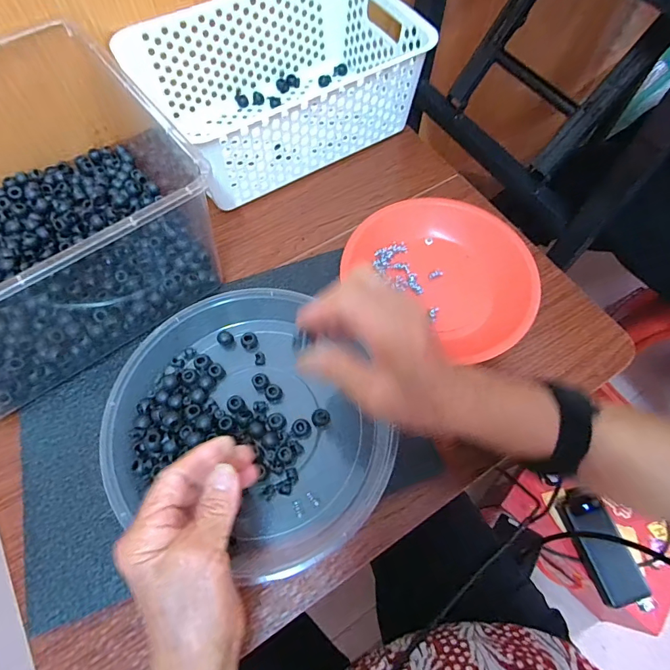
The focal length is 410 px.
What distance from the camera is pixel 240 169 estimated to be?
437 millimetres

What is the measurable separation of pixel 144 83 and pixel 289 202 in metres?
0.224

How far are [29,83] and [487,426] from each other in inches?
22.22

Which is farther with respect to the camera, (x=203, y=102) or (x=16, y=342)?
(x=203, y=102)

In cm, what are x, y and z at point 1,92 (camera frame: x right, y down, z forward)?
(-35.3, -25.7, 43.7)

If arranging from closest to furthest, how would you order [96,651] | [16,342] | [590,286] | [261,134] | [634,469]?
[634,469] → [96,651] → [16,342] → [261,134] → [590,286]

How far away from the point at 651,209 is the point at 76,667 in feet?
2.653

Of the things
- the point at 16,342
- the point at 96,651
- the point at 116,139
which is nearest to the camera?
the point at 96,651

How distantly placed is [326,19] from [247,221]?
1.018 ft

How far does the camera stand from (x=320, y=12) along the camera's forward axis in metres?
0.543

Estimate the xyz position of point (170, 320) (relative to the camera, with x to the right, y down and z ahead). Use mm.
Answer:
(-149, -13, 375)

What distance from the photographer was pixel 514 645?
34.3 centimetres

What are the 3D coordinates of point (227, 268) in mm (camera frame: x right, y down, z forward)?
(-117, -72, 449)

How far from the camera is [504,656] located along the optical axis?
0.327 meters

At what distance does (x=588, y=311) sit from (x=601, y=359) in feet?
0.185

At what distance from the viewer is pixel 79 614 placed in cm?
31.4

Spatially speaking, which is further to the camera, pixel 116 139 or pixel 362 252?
pixel 116 139

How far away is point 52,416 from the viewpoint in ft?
1.223

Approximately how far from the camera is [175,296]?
1.299ft

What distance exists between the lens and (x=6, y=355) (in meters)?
0.366

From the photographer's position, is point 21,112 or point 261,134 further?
point 21,112

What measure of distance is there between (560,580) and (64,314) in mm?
877

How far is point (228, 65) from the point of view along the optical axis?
53.1cm
